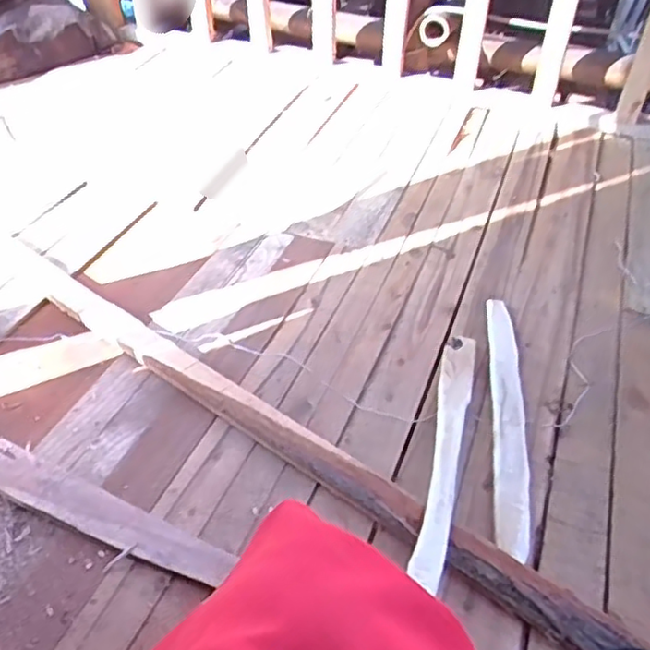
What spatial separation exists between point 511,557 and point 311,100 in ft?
4.400

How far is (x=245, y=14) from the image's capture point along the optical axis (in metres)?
1.867

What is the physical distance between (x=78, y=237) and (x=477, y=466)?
0.847 metres

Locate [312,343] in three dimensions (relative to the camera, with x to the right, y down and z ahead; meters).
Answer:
(-0.020, 0.030, 1.037)

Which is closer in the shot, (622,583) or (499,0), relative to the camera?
(622,583)

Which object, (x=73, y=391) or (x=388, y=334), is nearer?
(x=73, y=391)

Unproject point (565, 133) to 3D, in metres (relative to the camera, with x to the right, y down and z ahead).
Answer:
(0.602, -0.480, 1.638)

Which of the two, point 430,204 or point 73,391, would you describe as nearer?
point 73,391

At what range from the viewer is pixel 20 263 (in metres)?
1.153

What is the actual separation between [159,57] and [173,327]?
1247mm

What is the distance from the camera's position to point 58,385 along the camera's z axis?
96.5 cm

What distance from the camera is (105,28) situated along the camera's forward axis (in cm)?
191.2

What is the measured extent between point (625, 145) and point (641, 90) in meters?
0.129

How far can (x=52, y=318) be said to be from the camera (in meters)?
1.070

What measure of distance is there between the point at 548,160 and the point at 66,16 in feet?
4.399

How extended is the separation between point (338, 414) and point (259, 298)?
291 mm

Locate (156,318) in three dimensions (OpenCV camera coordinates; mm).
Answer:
(-281, -10, 1091)

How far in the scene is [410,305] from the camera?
1127mm

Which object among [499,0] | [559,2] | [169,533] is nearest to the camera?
[169,533]

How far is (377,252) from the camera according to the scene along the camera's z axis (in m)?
1.241

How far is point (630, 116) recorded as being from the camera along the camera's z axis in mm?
1665

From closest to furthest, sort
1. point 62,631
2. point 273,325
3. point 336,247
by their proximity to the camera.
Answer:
point 62,631
point 273,325
point 336,247

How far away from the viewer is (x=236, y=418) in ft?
2.937
